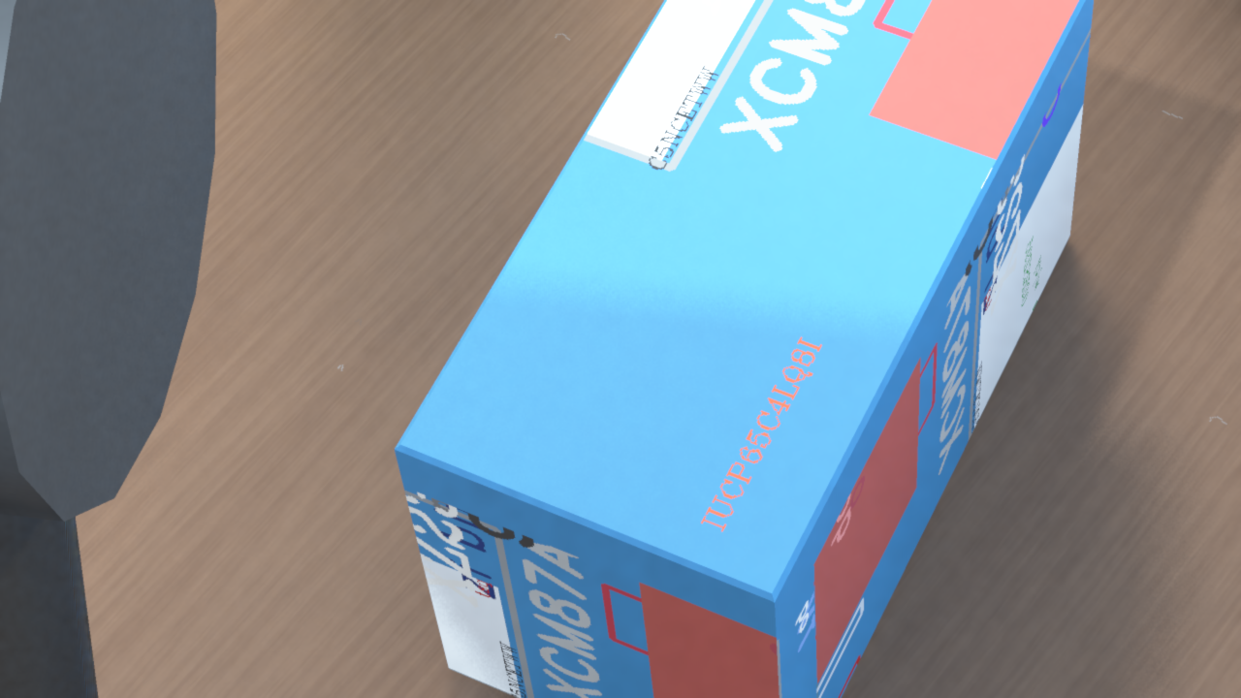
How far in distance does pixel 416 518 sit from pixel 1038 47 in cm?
12.8

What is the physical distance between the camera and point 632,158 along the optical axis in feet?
1.659

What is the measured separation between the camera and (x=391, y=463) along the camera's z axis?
1.863 ft

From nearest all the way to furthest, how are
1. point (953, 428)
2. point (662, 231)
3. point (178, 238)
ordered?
point (178, 238)
point (662, 231)
point (953, 428)

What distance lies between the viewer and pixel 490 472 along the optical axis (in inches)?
18.73

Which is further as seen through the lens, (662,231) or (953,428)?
(953,428)

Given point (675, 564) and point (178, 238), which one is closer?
point (178, 238)

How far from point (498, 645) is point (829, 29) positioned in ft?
0.385

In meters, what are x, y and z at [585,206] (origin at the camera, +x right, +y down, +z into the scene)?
(-0.006, -0.023, 0.501)

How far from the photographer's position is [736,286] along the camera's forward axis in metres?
0.491

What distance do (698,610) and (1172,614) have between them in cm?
10.7

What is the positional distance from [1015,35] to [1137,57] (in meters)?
0.099

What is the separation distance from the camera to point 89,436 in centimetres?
29.4

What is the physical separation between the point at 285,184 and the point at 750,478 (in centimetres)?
16.4

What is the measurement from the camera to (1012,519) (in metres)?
0.553

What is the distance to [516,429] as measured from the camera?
47.9cm

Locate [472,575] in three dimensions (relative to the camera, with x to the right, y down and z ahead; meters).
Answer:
(-0.024, 0.037, 0.506)

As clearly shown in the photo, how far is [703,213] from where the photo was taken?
49.9 centimetres

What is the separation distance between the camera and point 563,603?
1.633ft

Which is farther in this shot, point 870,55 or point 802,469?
point 870,55

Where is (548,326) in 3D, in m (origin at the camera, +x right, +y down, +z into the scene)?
(-0.011, -0.004, 0.489)

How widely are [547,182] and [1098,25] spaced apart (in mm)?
113

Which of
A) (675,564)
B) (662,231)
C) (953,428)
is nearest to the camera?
(675,564)
